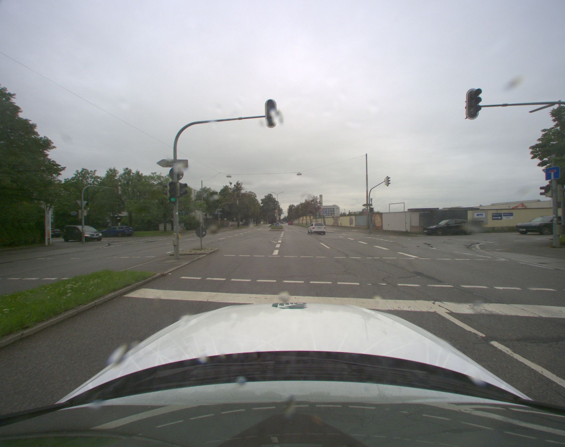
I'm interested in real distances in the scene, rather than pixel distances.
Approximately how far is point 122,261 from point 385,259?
1119 centimetres

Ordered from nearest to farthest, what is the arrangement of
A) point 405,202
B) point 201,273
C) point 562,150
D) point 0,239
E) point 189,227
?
point 201,273, point 562,150, point 0,239, point 405,202, point 189,227

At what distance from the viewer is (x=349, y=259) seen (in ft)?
27.9

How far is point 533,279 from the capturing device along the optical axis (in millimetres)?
5480

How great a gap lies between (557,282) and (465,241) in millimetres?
11955

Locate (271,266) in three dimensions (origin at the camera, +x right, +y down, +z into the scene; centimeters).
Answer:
(-52, 150, 728)

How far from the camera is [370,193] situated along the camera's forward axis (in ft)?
86.0

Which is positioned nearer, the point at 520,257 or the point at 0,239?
the point at 520,257

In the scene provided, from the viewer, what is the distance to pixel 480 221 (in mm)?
24737

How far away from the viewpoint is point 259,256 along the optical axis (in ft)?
30.8

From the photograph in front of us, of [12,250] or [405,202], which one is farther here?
[405,202]

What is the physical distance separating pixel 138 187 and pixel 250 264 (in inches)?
1481

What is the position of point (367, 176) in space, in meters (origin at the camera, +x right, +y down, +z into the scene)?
(12.23, -6.83, 31.99)

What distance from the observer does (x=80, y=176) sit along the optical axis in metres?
35.1

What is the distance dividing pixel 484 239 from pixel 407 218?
8.43 m

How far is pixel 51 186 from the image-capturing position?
50.2 feet

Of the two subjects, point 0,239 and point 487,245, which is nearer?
point 487,245

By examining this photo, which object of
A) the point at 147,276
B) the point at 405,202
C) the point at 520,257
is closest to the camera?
the point at 147,276

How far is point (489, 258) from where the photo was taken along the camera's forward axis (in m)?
8.59

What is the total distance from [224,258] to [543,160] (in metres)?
18.1

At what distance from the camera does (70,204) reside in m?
34.0

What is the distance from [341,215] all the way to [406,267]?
40.6 m

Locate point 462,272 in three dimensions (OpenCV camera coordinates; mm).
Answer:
(5226, 1477, 6275)
